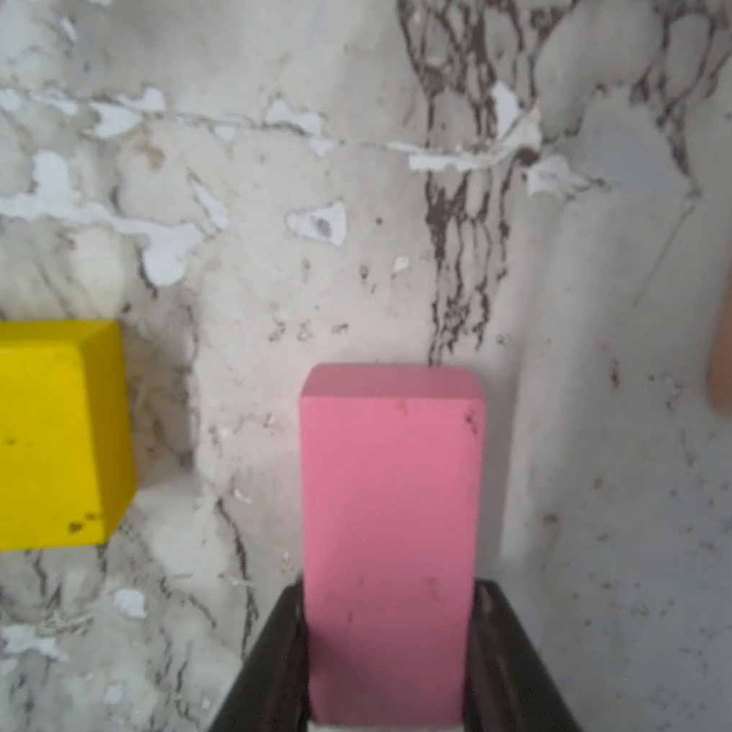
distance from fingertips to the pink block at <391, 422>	43 millimeters
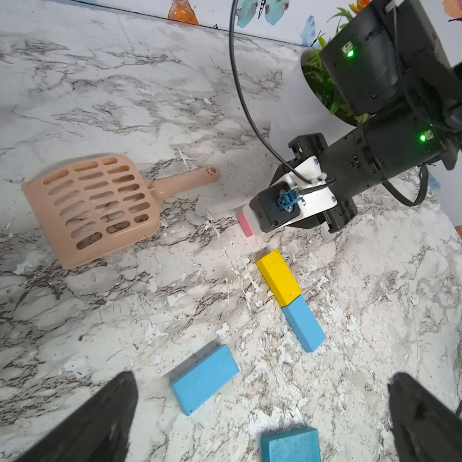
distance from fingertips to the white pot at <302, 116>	321 millimeters
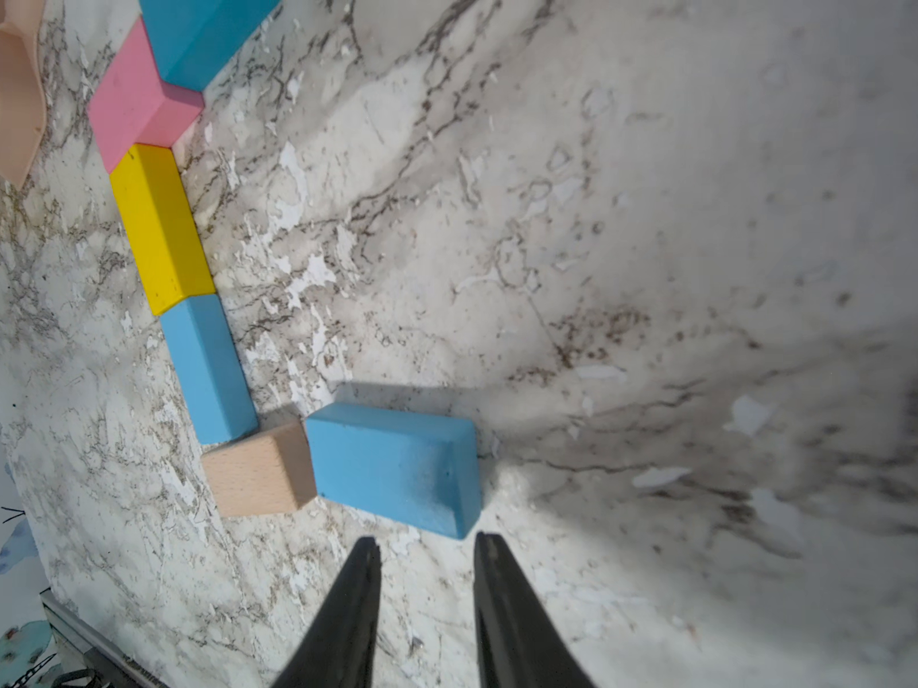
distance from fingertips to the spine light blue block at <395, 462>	26 millimeters
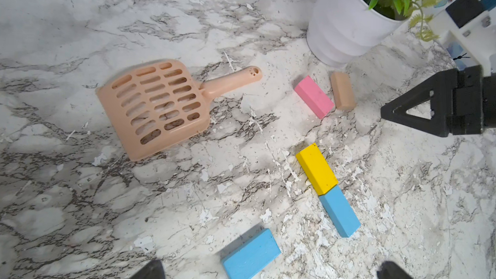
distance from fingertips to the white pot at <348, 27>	312 millimeters
